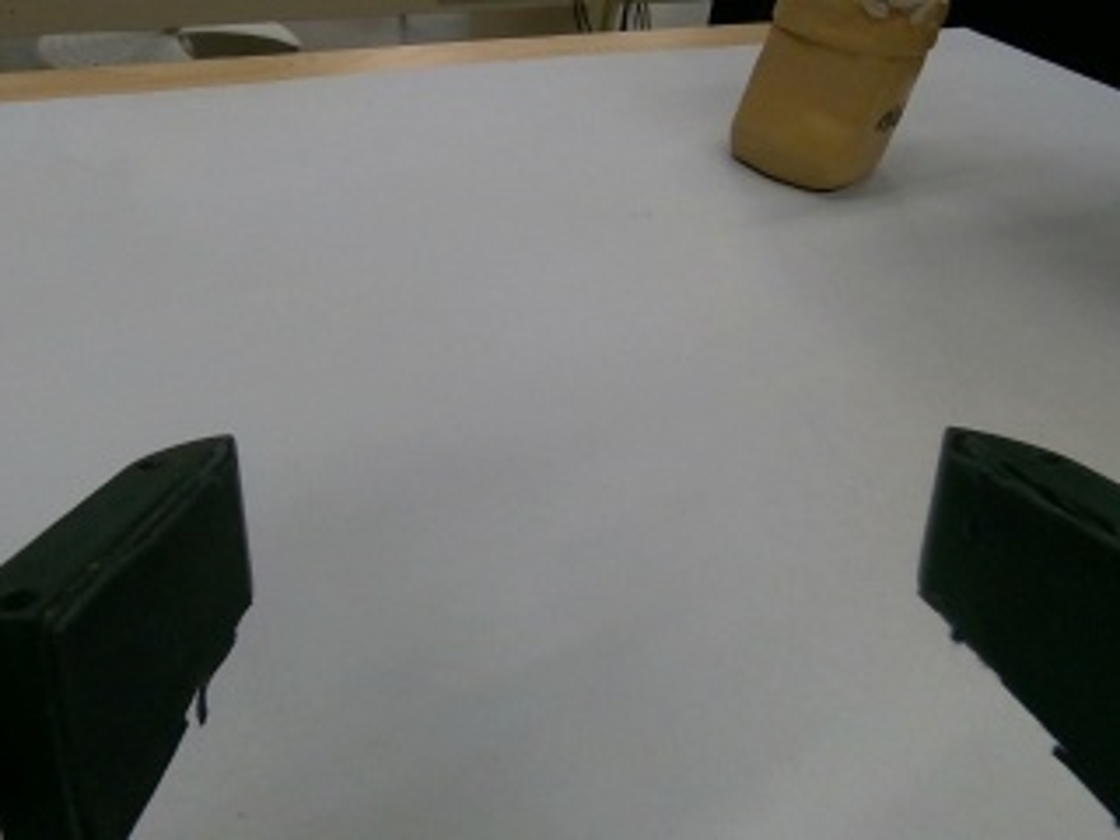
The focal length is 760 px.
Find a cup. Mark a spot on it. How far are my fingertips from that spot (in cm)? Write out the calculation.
Where the fingertips would meet: at (569, 470), depth ≈ 11.4 cm
Cup: at (831, 96), depth ≈ 32.1 cm
Forward = object depth − fingertip depth = 32.1 − 11.4 = 20.7 cm
Right of the fingertips ≈ 12.9 cm
Down from the fingertips ≈ -14.5 cm
Distance = √(forward² + right² + down²) = √(20.7² + 12.9² + (-14.5)²) = 28.4 cm
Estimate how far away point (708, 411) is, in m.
0.23
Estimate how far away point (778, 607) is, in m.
0.18
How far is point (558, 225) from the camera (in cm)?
30.2
